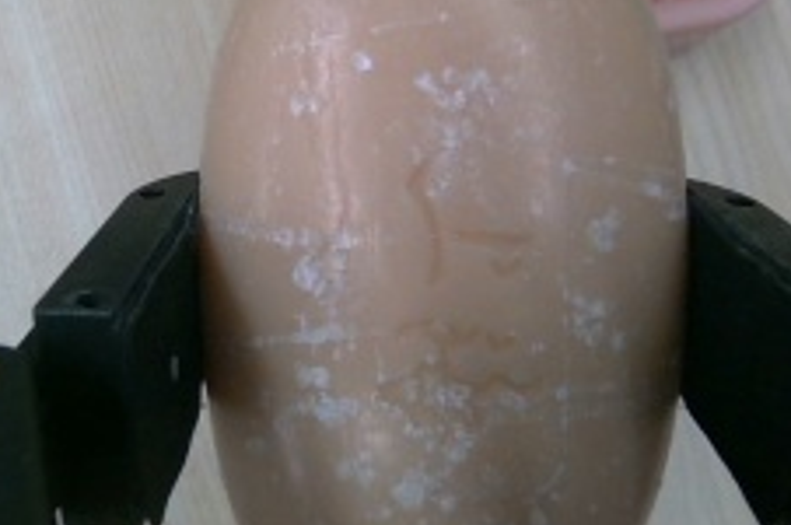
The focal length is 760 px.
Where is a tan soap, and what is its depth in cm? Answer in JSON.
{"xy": [446, 162], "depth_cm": 7.1}
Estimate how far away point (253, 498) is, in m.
0.079
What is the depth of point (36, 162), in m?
0.191
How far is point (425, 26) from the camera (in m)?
0.072
